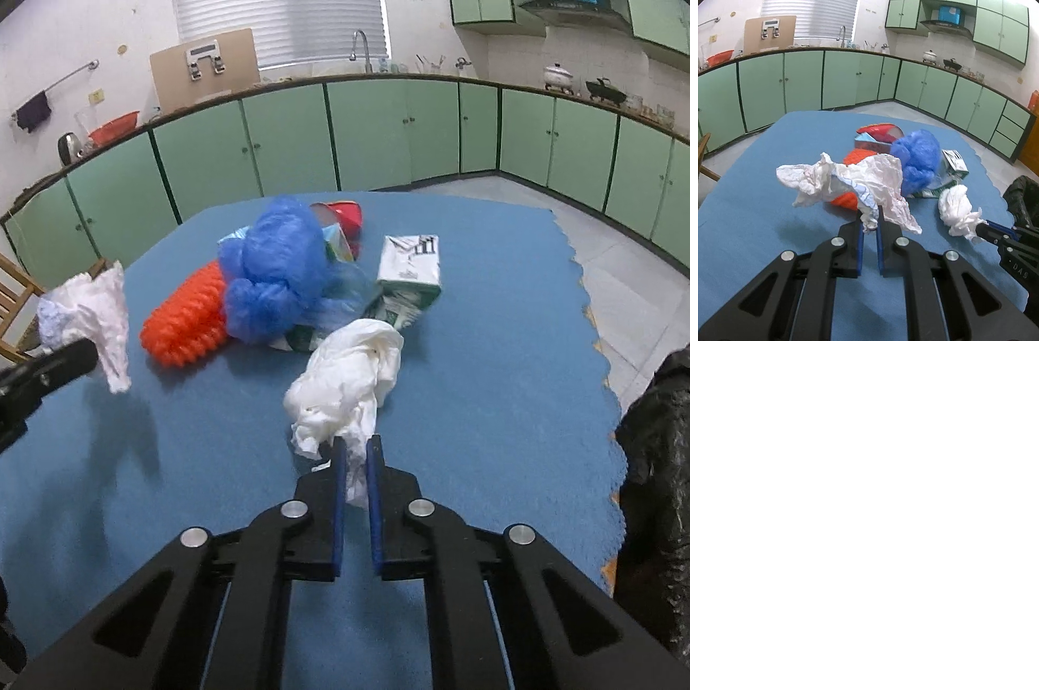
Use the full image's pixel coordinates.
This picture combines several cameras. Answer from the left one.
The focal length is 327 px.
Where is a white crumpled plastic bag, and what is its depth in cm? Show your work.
Location: (349, 372)
Edge pixels: (285, 393), (377, 415)
Span in the image = sqrt((377 - 285)^2 + (415 - 393)^2) = 95 px
Physical span ≈ 4.3 cm
Distance from the camera = focal length * physical span / span in the image = 327 * 4.3 / 95 = 14.8 cm
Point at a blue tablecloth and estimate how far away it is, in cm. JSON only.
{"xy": [488, 372], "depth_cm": 18.4}
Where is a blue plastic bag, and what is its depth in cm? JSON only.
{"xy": [276, 270], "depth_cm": 17.5}
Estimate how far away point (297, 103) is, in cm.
120.7
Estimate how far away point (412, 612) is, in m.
0.105
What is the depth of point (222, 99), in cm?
102.9
